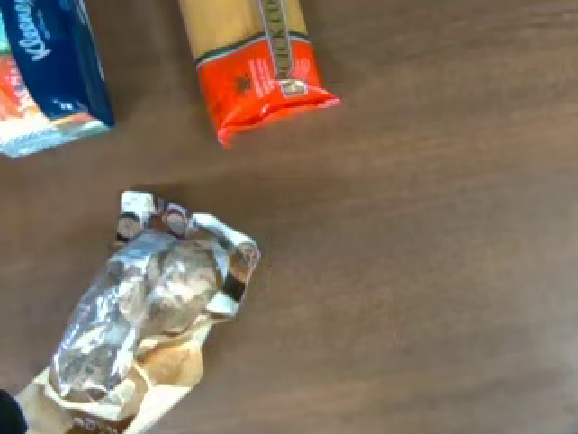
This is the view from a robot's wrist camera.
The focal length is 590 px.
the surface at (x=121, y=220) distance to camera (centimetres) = 43.8
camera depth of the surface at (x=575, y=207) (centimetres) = 41.3
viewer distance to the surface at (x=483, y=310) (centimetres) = 41.3
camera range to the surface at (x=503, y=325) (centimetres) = 41.1
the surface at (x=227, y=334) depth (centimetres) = 42.9
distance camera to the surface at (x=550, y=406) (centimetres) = 40.3
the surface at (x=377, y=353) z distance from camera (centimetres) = 41.8
